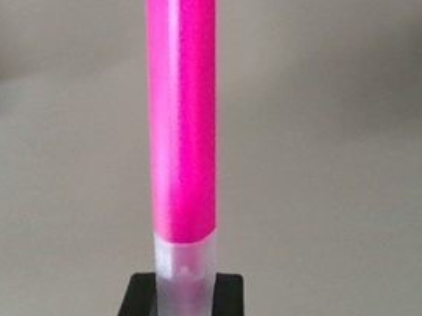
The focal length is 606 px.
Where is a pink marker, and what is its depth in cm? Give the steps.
Position in the image: (180, 19)
Opposite edges: (148, 80), (215, 80)
Apparent size = 215 - 148 = 67 px
Actual size ≈ 1.4 cm
Distance = focal length * actual size / apparent size = 606 * 1.4 / 67 = 12.7 cm
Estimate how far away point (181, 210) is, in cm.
13.5
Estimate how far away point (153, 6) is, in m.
0.122
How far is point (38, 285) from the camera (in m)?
0.394
